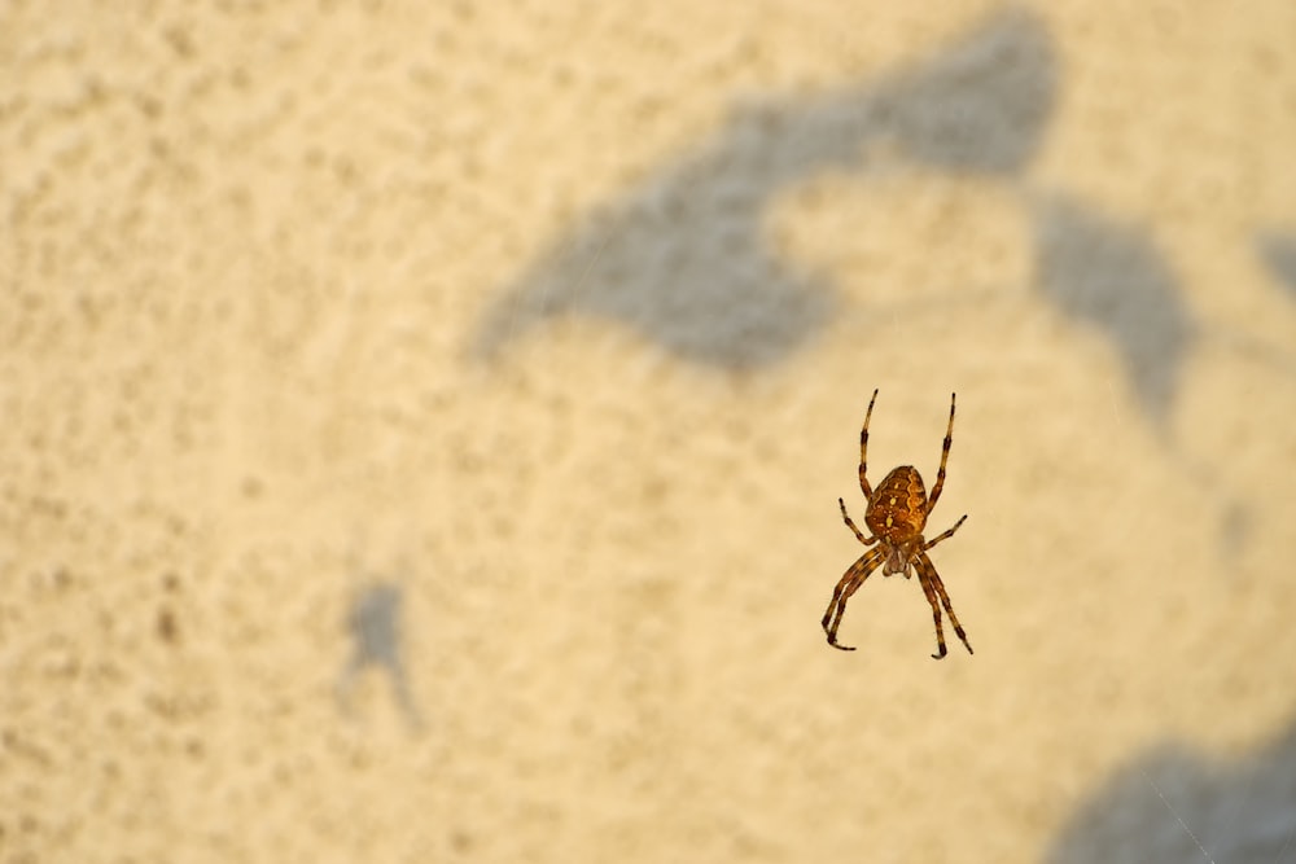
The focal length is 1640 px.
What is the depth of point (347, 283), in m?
0.264
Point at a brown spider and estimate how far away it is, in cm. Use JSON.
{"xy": [896, 535], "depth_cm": 21.6}
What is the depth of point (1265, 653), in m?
0.304
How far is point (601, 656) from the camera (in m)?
0.279
